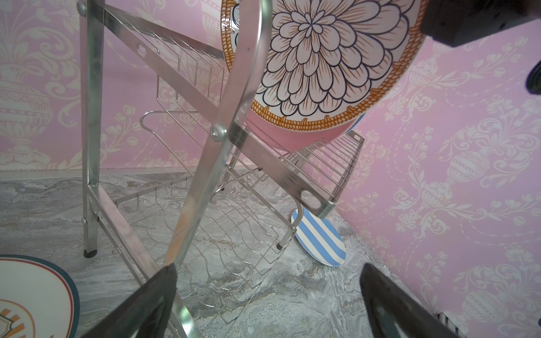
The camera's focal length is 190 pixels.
(1) Which direction, left or right, aligns the end effector with the cream plate at (344, 46)?
Solution: right
(2) What's the approach-axis offset to the cream plate at (344, 46) from the fingertips?
Solution: 167 mm
